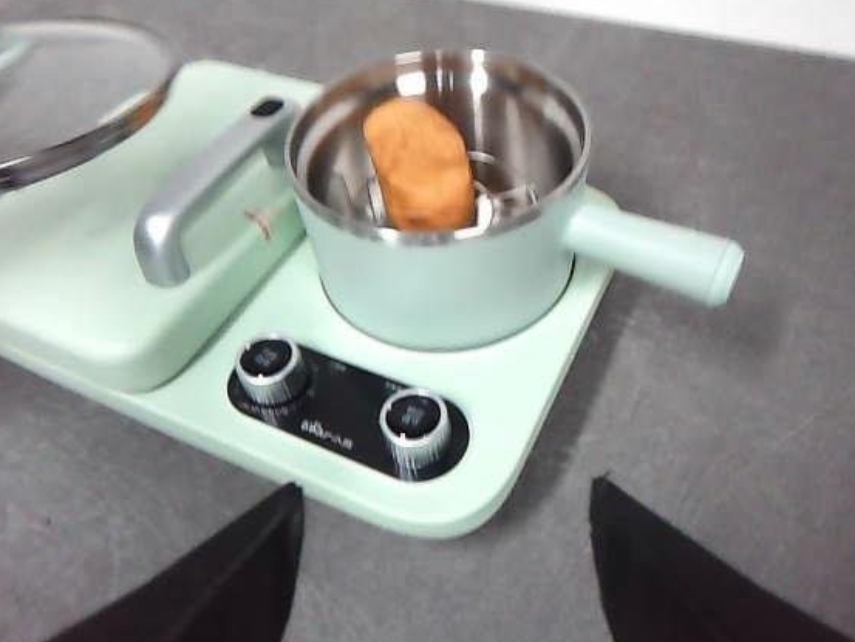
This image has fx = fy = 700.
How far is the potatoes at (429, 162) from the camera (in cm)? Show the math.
True size ~ 4.8 cm
Edge pixels: (378, 178), (466, 151)
Apparent size = sqrt((466 - 378)**2 + (178 - 151)**2) = 92 px
Distance from the camera = focal length * true size / apparent size = 700 * 4.8 / 92 = 36.5 cm
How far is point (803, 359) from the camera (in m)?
0.42
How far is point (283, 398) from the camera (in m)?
0.36
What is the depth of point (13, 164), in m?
0.33
